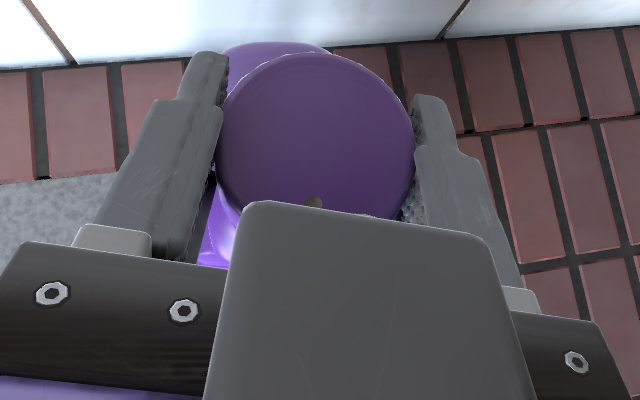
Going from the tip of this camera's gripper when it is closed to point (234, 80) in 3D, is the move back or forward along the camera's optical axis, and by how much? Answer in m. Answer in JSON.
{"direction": "forward", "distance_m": 0.048}

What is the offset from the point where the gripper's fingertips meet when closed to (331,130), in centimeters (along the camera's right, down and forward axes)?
(0.5, 1.0, -2.4)

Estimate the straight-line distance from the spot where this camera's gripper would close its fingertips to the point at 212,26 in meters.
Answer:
0.273

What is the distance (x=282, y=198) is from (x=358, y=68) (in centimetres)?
4.3

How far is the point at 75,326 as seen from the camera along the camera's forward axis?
2.49 inches

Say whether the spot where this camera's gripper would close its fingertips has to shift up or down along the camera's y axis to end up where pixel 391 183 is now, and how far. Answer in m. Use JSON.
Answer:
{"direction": "down", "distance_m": 0.024}

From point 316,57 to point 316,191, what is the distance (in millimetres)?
38

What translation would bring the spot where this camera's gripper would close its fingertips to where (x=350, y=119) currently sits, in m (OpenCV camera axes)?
(0.010, 0.006, -0.023)

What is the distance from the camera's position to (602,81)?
49.0cm

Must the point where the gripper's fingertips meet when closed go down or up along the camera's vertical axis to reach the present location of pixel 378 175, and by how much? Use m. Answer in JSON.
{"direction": "down", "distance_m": 0.022}

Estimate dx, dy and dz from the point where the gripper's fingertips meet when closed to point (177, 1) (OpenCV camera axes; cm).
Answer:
(-10.2, -11.6, 19.4)

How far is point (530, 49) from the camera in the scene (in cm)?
48.3

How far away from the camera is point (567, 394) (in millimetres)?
71

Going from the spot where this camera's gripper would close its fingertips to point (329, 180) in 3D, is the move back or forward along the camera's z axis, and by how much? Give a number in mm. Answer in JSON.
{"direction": "back", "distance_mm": 27}

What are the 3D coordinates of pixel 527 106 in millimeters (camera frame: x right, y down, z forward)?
(204, -92, 473)

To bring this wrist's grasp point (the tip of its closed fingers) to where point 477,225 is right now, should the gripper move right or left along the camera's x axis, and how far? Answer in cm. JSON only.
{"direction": "right", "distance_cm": 3.7}

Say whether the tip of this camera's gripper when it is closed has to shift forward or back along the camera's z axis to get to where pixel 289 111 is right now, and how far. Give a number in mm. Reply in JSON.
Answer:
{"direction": "back", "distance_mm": 25}

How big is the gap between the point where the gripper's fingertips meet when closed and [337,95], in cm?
2.3

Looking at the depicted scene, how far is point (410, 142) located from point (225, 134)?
0.167 ft

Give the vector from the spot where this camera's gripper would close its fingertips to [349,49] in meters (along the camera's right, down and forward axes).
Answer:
(0.029, -0.113, 0.295)
